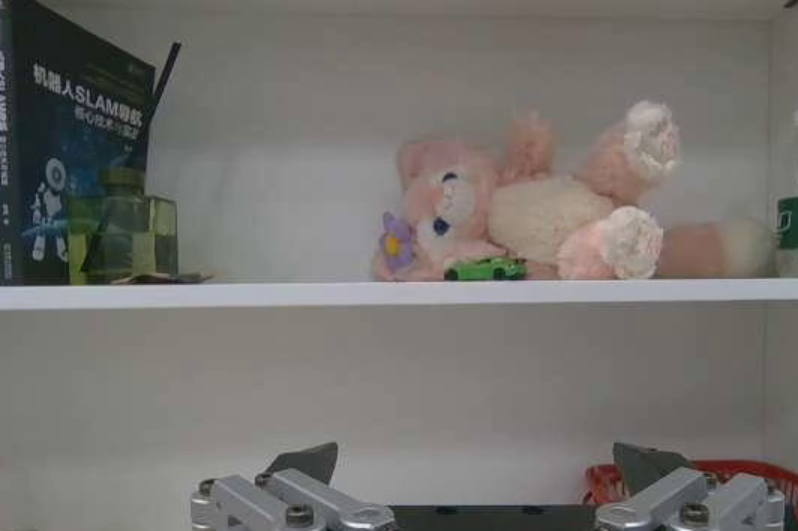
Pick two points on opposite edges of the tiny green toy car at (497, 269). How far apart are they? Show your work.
True size ≈ 7.4 cm
Edges: (449, 269), (525, 269)
Size in the image = 525 − 449 = 76 px
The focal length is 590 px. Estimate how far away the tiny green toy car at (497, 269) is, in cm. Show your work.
Distance from the camera = focal length × true size / size in the image = 590 × 7.4 / 76 = 57.4 cm
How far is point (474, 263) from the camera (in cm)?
57.5
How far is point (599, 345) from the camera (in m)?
0.74
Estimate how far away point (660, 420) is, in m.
0.75
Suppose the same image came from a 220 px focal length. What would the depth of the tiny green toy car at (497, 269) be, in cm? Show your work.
Distance from the camera = focal length × true size / size in the image = 220 × 7.4 / 76 = 21.4 cm
